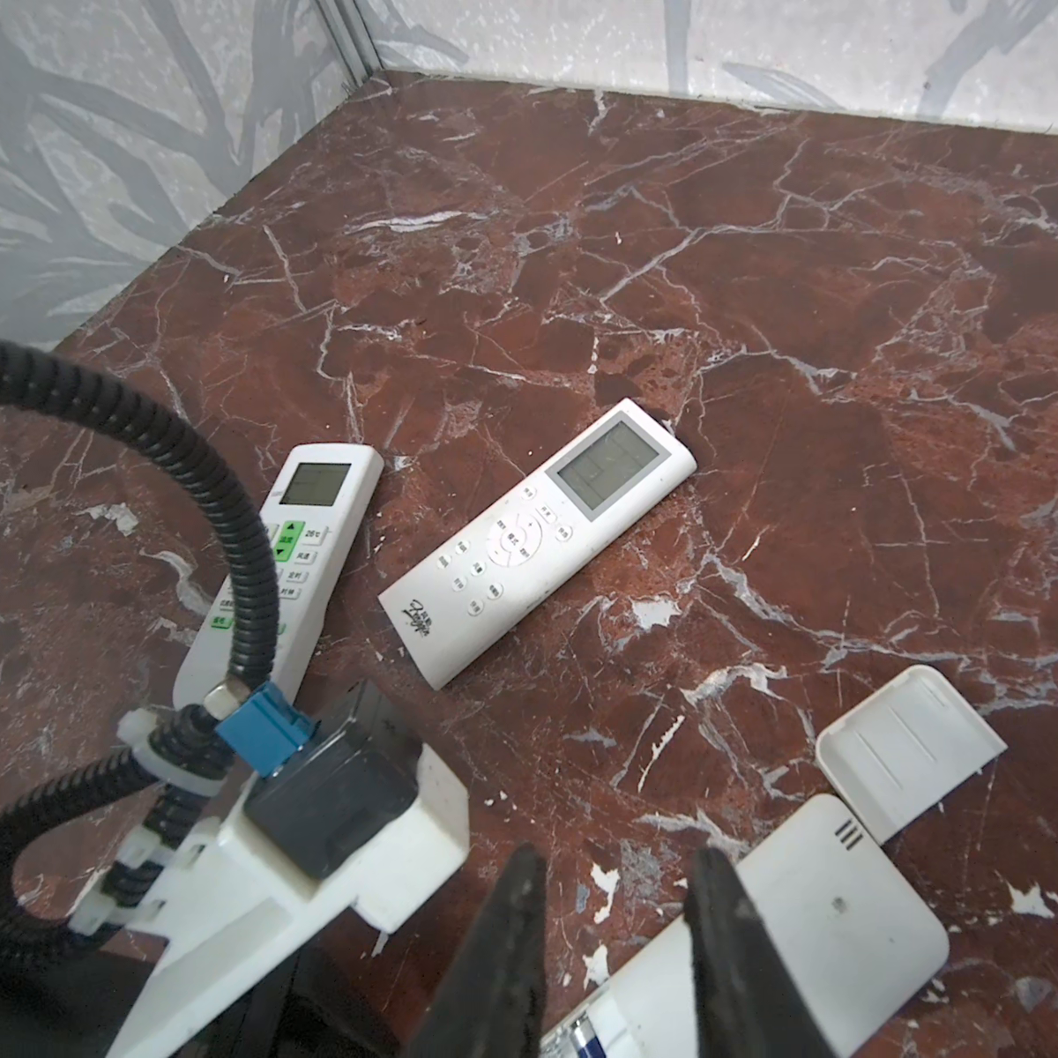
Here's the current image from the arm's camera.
**Question:** If you measured the white remote control near (476, 585) with a tape, what would you get along its longest side? Measure in millimeters. Return JSON.
**Answer:** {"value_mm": 152}

**Question:** Could you estimate how far the white remote control near (476, 585) is from the camera? Measure in millimeters. Return JSON.
**Answer:** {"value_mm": 269}

